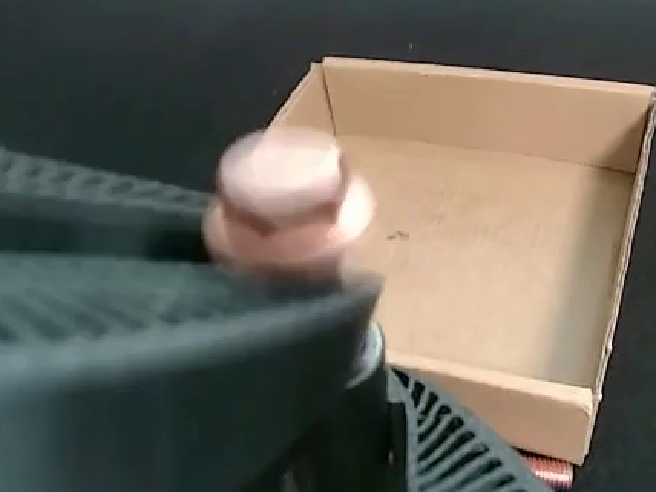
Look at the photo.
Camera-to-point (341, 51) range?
17.2 inches.
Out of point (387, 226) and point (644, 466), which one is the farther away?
Point (387, 226).
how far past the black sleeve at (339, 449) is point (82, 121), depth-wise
12.8 inches.
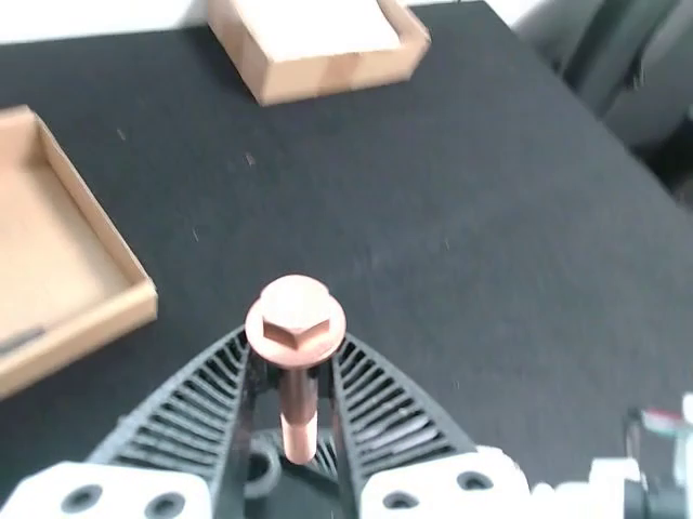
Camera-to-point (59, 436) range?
11.8 inches.
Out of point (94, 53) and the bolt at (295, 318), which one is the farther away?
Point (94, 53).
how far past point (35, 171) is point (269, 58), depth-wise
3.1 inches.
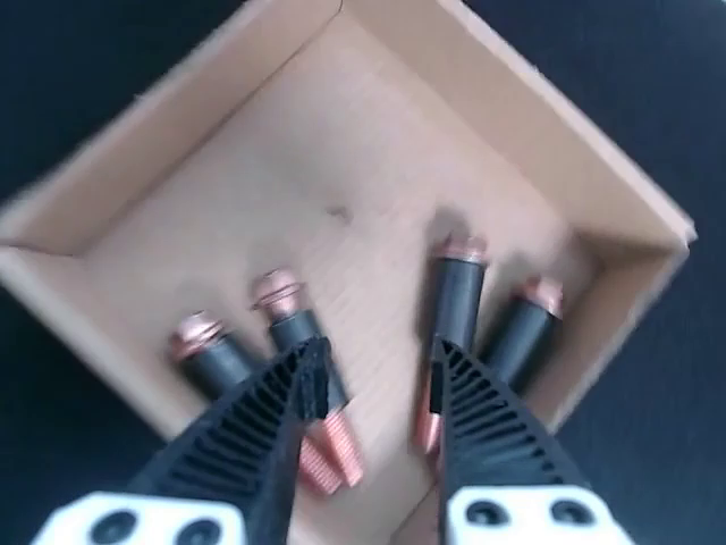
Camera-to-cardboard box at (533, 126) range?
7.5 inches.
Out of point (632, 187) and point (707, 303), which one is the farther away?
Point (707, 303).
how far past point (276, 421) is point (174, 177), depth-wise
3.8 inches.
